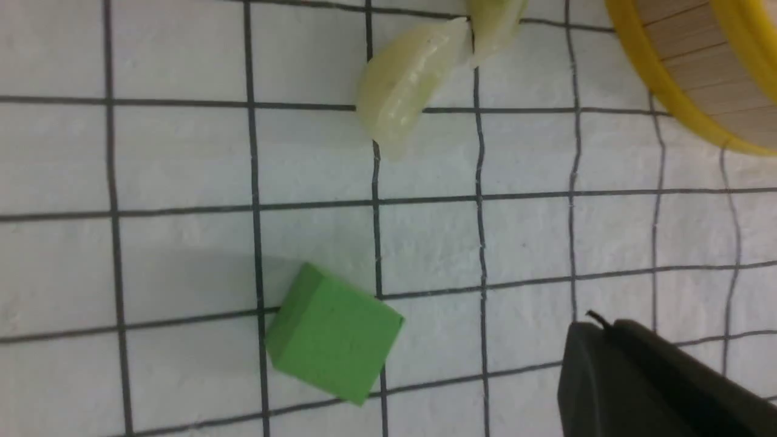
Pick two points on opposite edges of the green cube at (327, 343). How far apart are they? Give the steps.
True size ≈ 3.6 cm
Edge pixels: (308, 382), (355, 288)
Size in pixels = sqrt((355 - 308)^2 + (382 - 288)^2) = 105 px
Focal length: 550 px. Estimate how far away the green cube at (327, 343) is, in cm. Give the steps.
Distance = focal length * true size / size in pixels = 550 * 3.6 / 105 = 18.9 cm
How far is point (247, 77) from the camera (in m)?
0.21
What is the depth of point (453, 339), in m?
0.24
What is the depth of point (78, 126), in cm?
19.5
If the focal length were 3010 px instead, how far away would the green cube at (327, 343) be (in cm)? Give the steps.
Distance = focal length * true size / size in pixels = 3010 * 3.6 / 105 = 103.2 cm
